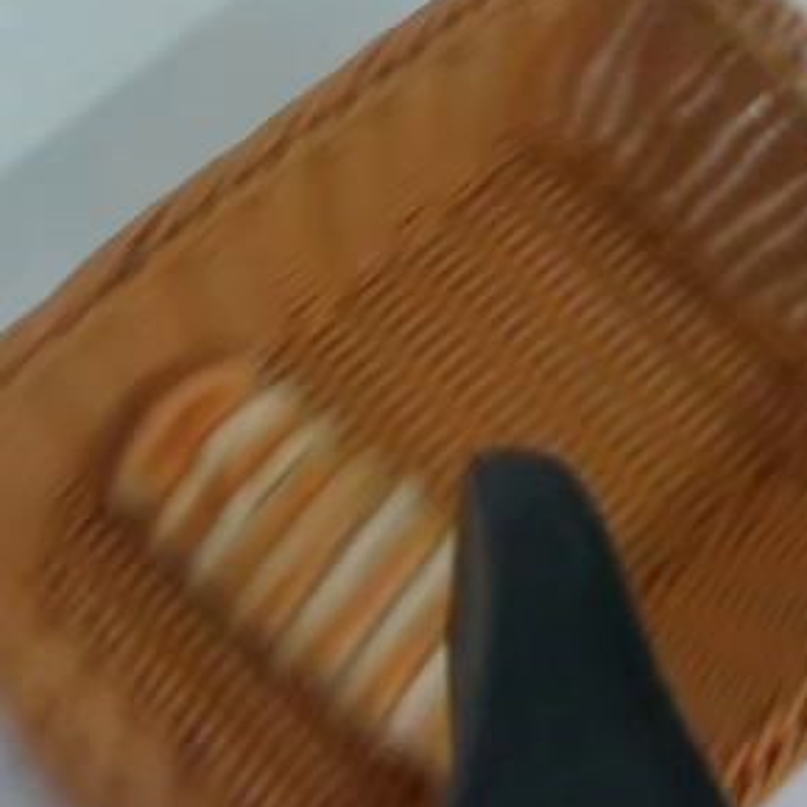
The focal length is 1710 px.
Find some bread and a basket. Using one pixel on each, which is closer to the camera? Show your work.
Bread: pixel (322, 554), depth ≈ 46.1 cm
Basket: pixel (596, 219), depth ≈ 54.7 cm
Comparison: 46.1 < 54.7
Answer: bread
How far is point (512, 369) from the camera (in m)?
0.530
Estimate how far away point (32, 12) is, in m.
0.570
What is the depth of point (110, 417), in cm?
49.2
